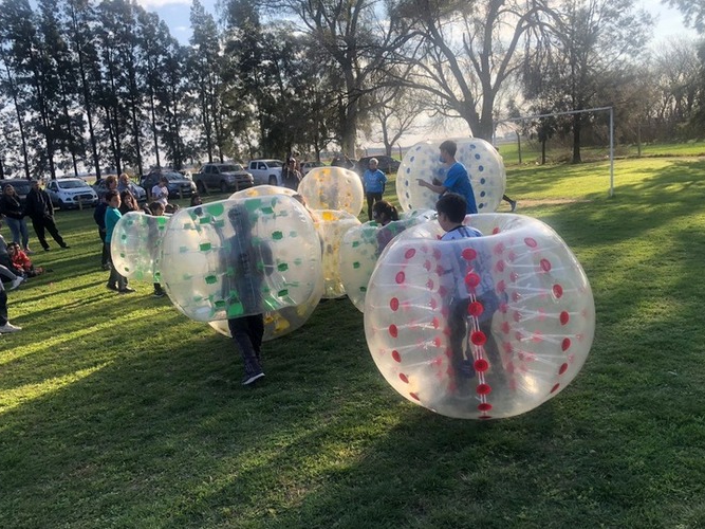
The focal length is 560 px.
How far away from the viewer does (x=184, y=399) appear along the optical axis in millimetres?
4846

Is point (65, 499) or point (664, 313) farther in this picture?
point (664, 313)

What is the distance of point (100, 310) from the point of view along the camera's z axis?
8.14m

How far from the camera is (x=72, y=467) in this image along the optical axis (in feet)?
13.0

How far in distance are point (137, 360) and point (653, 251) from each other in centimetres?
739

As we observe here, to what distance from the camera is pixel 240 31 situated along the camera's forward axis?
1579 inches

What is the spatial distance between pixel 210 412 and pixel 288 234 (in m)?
1.61

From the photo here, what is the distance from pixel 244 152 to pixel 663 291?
42899 mm

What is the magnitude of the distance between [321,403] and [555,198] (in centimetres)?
1377

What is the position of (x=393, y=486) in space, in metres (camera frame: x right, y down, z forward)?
(0.24, 1.31, 3.33)

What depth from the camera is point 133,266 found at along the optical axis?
25.6ft

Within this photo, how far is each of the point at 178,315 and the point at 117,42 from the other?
140 feet

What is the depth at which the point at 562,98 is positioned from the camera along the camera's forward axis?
35.8m

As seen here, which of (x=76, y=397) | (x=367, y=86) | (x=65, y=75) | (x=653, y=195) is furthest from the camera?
(x=65, y=75)

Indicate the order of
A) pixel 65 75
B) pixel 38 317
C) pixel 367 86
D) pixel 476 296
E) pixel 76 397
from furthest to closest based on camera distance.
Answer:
pixel 65 75 → pixel 367 86 → pixel 38 317 → pixel 76 397 → pixel 476 296

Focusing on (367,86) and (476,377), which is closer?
(476,377)

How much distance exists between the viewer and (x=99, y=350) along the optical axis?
20.9 ft

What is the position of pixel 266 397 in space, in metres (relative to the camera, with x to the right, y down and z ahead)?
(-0.72, 1.11, 4.71)

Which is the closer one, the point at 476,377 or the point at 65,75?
the point at 476,377

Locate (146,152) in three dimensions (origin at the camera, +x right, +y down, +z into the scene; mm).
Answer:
(-16889, -9140, 46211)

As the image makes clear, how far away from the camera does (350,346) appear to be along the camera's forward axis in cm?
572

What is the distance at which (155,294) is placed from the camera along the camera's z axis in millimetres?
8663

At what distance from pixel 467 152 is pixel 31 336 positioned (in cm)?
749
